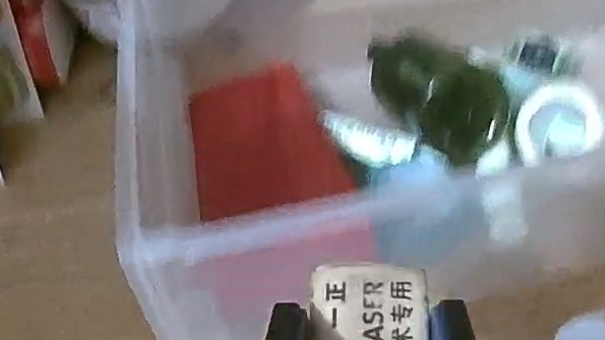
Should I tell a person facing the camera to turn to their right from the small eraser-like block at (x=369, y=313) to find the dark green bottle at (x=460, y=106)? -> no
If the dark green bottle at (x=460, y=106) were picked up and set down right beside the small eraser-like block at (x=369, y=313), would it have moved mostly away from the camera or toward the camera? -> toward the camera
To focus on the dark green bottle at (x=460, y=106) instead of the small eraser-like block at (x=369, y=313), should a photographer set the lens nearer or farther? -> farther
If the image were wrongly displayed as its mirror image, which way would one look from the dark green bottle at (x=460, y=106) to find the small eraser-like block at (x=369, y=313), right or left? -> right
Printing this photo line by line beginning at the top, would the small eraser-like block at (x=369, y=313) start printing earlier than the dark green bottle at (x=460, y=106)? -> no
